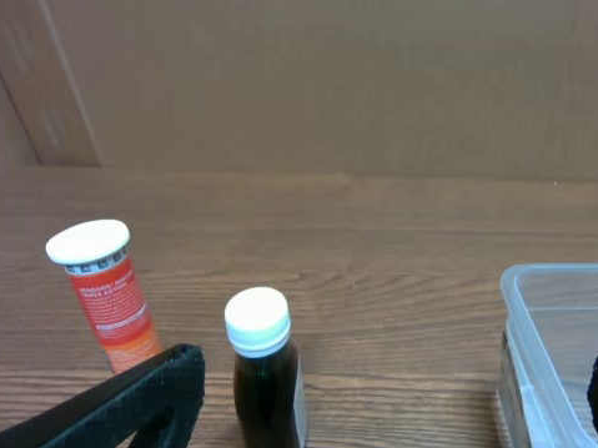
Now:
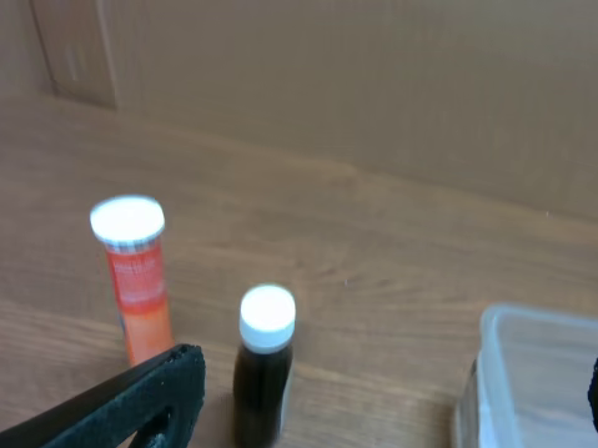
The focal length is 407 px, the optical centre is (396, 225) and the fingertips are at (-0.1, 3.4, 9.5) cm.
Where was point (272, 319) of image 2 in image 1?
[262, 318]
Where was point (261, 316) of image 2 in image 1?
[249, 317]
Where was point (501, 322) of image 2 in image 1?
[523, 281]
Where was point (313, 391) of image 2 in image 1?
[334, 400]
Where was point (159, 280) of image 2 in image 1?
[138, 302]
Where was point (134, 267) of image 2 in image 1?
[101, 288]
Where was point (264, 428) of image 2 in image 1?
[276, 442]
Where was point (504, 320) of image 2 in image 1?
[527, 277]
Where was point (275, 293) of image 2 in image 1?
[262, 293]
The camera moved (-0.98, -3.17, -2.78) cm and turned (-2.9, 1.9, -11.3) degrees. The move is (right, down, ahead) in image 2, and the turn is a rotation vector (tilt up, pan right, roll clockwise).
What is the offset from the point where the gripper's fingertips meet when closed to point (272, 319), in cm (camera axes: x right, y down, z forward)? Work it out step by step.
Same point in image 1: (262, 318)
Lens distortion: small
Without the rotation = (262, 318) rotated by (2.9, -1.9, 11.3) degrees = (234, 268)
Parallax in y = 268 - 319 = -51 px
Pixels from centre = 268 - 225 = 43 px
Depth = (focal length × move down - pixels from centre × move ahead) / parallax = (407 × (-3.17) - 43 × (-2.78)) / (-51) = (-1290.19 - (-119.54)) / (-51) = -1170.65 / (-51) = 23.0 cm
Right of the camera = (x - centre x) × depth / focal length = (272 - 396) × 23.0 / 407 = -7.0 cm
Down from the camera = (y - centre y) × depth / focal length = (319 - 225) × 23.0 / 407 = 5.3 cm
Offset = (right, down, depth) - fingertips = (-7.0, 5.3, 23.0) - (-0.1, 3.4, 9.5) = (-6.9, 1.9, 13.5) cm
Would closing now pinch that exact spot? no
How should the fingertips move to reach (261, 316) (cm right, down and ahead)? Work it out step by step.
Same point in image 1: (249, 317)
Lens distortion: small
Without the rotation = (249, 317) rotated by (2.9, -1.9, 11.3) degrees = (222, 265)
Parallax in y = 265 - 316 = -51 px
Pixels from centre = 265 - 225 = 40 px
Depth = (focal length × move down - pixels from centre × move ahead) / parallax = (407 × (-3.17) - 40 × (-2.78)) / (-51) = (-1290.19 - (-111.2)) / (-51) = -1178.99 / (-51) = 23.1 cm
Right of the camera = (x - centre x) × depth / focal length = (261 - 396) × 23.1 / 407 = -7.7 cm
Down from the camera = (y - centre y) × depth / focal length = (316 - 225) × 23.1 / 407 = 5.2 cm
Offset = (right, down, depth) - fingertips = (-7.7, 5.2, 23.1) - (-0.1, 3.4, 9.5) = (-7.6, 1.8, 13.6) cm
Would closing now pinch that exact spot? no
